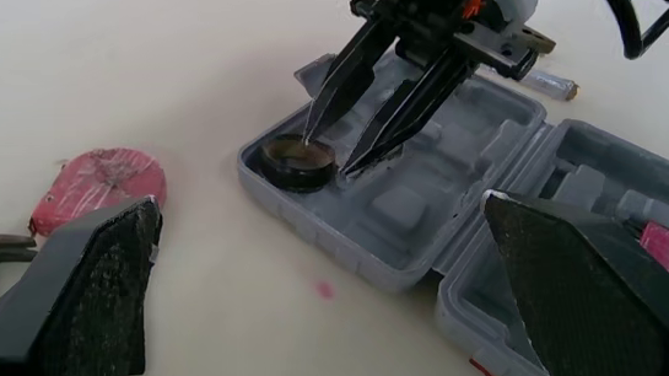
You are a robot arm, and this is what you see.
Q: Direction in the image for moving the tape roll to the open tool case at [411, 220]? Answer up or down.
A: Down
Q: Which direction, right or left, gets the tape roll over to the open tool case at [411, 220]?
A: Right
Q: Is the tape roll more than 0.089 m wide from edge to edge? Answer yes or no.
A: No
